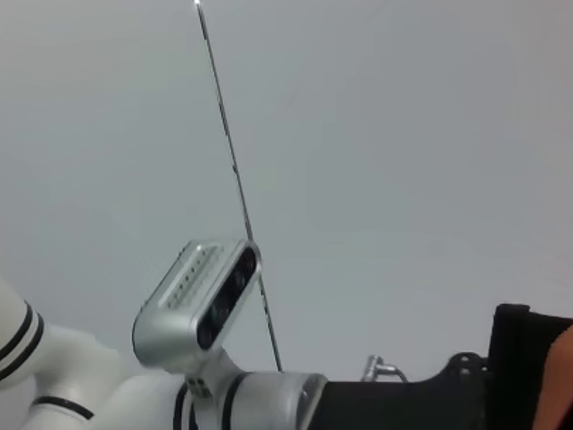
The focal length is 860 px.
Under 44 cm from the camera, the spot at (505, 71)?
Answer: No
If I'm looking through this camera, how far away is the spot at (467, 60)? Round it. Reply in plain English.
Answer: Estimated at 89 cm.
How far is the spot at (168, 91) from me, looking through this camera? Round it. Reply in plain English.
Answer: It's about 85 cm away.
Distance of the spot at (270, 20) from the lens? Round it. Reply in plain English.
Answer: It's roughly 86 cm from the lens.
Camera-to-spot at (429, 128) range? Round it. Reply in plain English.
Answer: Looks like 89 cm.
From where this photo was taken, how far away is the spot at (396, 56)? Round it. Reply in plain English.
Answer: It's 88 cm away.
